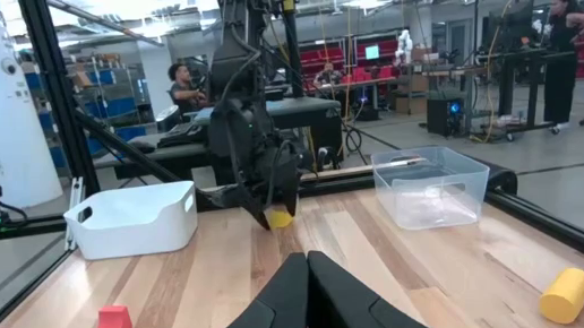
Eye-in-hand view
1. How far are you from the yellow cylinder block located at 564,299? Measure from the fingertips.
34.1 centimeters.
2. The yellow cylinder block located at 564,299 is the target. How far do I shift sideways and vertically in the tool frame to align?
25.4 centimeters right, 13.8 centimeters down.
